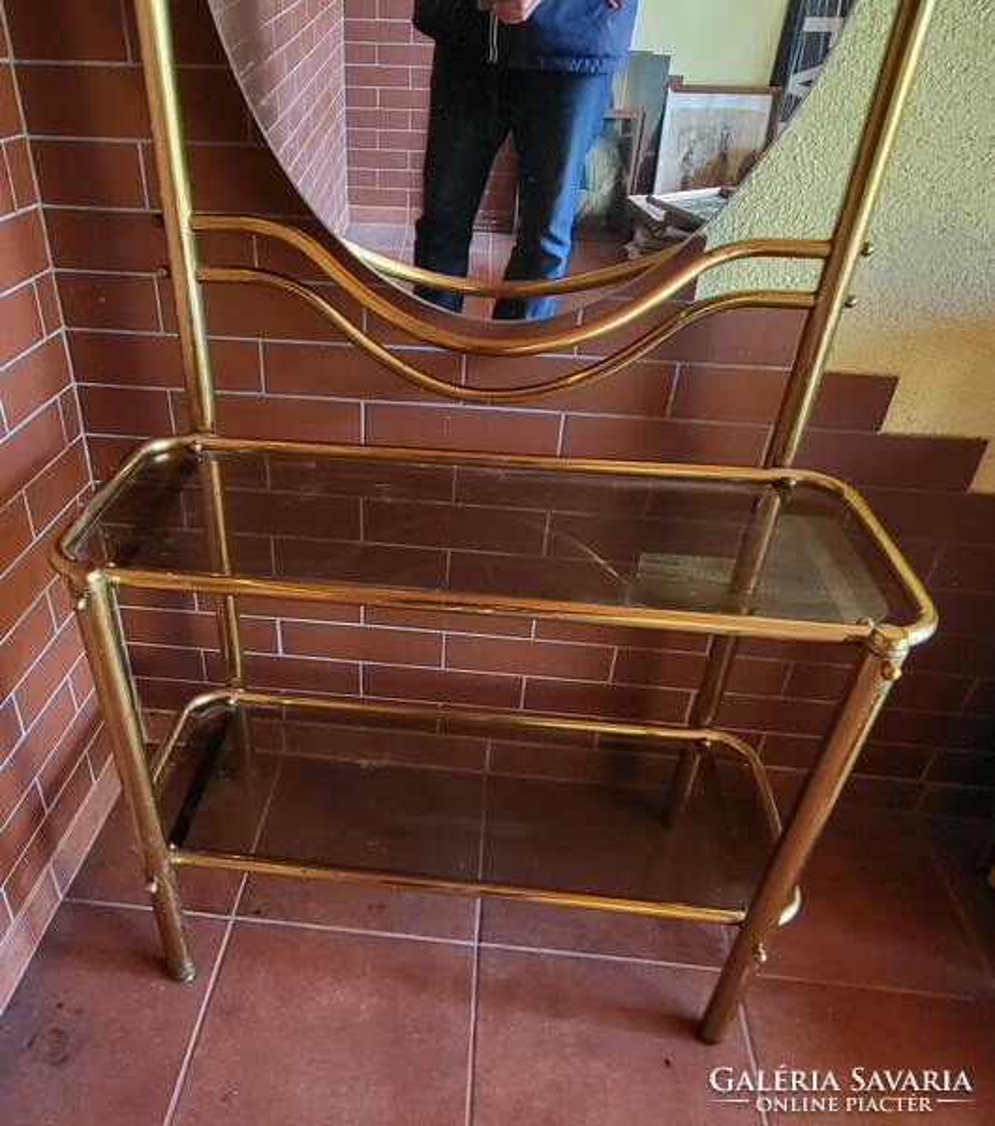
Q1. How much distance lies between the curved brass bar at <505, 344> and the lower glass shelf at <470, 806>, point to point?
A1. 61 centimeters or so.

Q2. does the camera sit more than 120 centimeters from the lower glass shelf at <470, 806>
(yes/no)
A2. yes

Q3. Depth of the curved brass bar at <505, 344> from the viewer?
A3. Maybe 126 centimeters.

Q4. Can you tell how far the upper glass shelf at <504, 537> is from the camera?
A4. Estimated at 130 centimeters.

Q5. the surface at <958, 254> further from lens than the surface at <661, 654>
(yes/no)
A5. no

